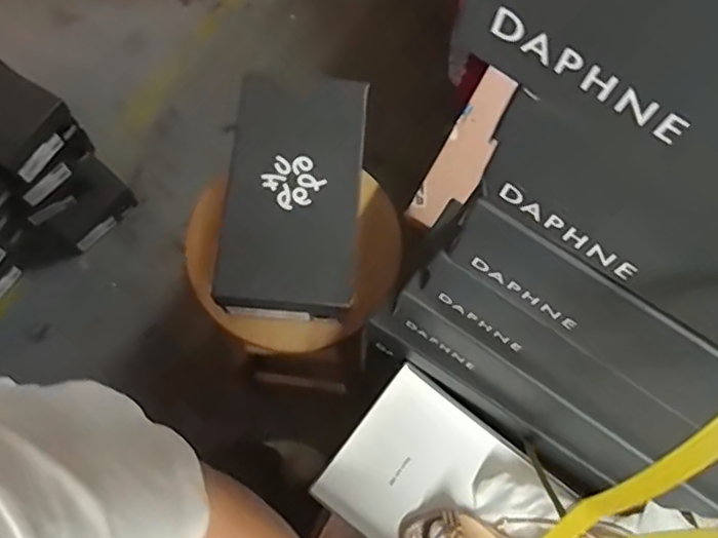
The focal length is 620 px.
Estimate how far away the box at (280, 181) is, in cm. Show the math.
Endpoints: (330, 78), (309, 318)
Real size ~ 29.8 cm
Size in pixels = sqrt((330 - 309)**2 + (318 - 78)**2) = 241 px
Depth = focal length * real size / size in pixels = 620 * 29.8 / 241 = 76.7 cm
